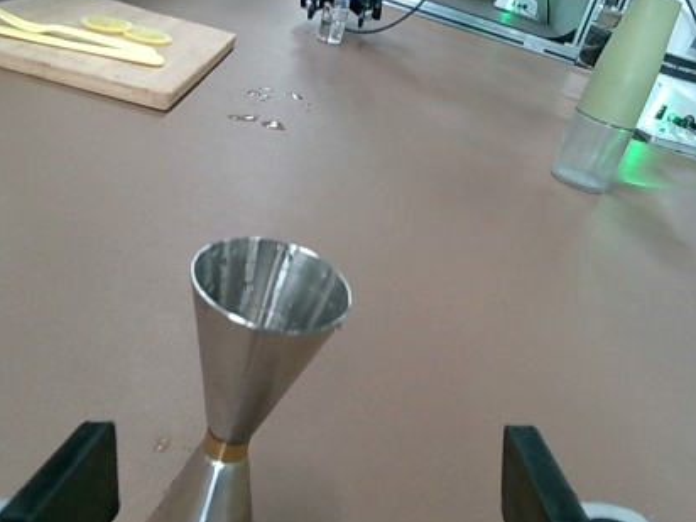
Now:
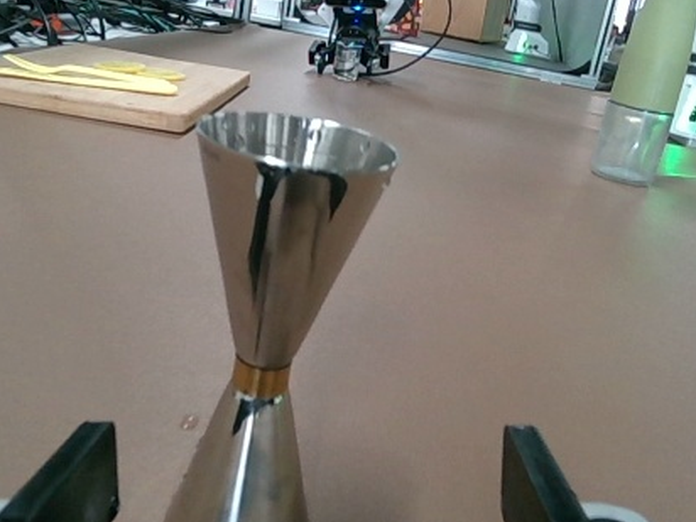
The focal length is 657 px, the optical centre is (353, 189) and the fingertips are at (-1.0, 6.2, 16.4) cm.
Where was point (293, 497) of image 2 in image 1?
out of view
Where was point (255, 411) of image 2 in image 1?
[219, 472]
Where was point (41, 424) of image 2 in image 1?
[30, 429]
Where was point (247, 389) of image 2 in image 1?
[214, 456]
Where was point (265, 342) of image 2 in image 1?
[232, 425]
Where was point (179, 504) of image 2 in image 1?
out of view
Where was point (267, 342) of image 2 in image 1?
[233, 425]
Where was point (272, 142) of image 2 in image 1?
[250, 277]
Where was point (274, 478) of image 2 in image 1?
out of view
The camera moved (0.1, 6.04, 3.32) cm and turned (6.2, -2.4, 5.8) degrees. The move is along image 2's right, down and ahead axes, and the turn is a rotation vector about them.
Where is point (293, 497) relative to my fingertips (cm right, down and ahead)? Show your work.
Same point in image 1: out of view, so can't triangulate
Estimated depth ≈ 17.7 cm
Right of the camera = (x − centre x) × depth / focal length = (293 − 353) × 17.7 / 657 = -1.6 cm
Down from the camera = (y − centre y) × depth / focal length = (497 − 189) × 17.7 / 657 = 8.3 cm
From the fingertips = (right, down, depth) − fingertips = (-1.6, 8.3, 17.7) − (-1.0, 6.2, 16.4) = (-0.6, 2.1, 1.3) cm
Between the fingers? no
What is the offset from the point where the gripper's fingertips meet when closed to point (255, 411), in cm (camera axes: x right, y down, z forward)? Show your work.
Same point in image 1: (219, 472)
Lens distortion: small
With the camera's turn undone = (219, 472) rotated by (-6.2, 2.4, -5.8) degrees = (275, 570)
Disparity in y = 570 − 411 = 159 px
Pixels from centre = 570 − 189 = 381 px
Depth = (focal length × move down − pixels from centre × move ahead) / disparity = (657 × 6.04 − 381 × 3.32) / 159 = (3968.28 − 1264.92) / 159 = 2703.36 / 159 = 17.0 cm
Right of the camera = (x − centre x) × depth / focal length = (255 − 353) × 17.0 / 657 = -2.5 cm
Down from the camera = (y − centre y) × depth / focal length = (411 − 189) × 17.0 / 657 = 5.7 cm
From the fingertips = (right, down, depth) − fingertips = (-2.5, 5.7, 17.0) − (-1.0, 6.2, 16.4) = (-1.5, -0.5, 0.6) cm
Between the fingers? maybe
